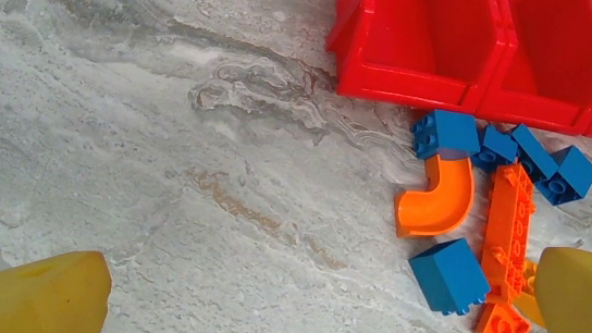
The direction the blue cube @ column 451, row 274 must move sideways to be horizontally centred in the image is left.
Looking at the long orange plate @ column 508, row 222, you'd find the gripper off to the left in this shot.
The vertical direction in the picture that takes the long orange plate @ column 508, row 222 to the blue cube @ column 451, row 274 is down.
